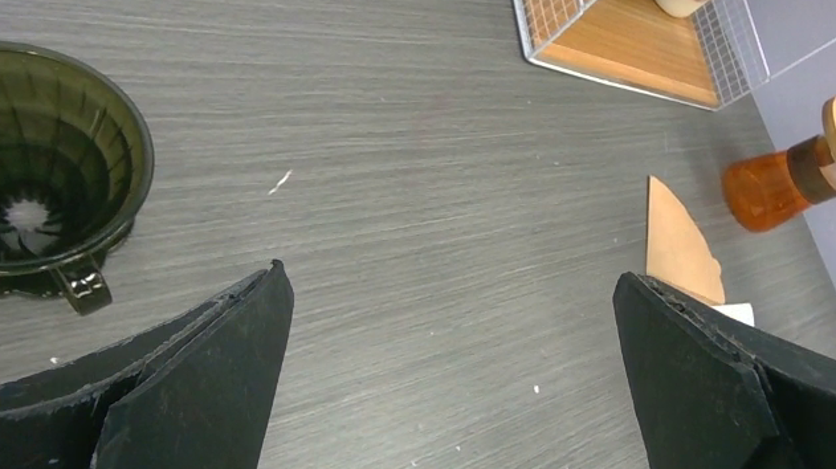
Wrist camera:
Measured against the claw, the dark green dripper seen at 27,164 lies left.
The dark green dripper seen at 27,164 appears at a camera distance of twenty-nine centimetres.
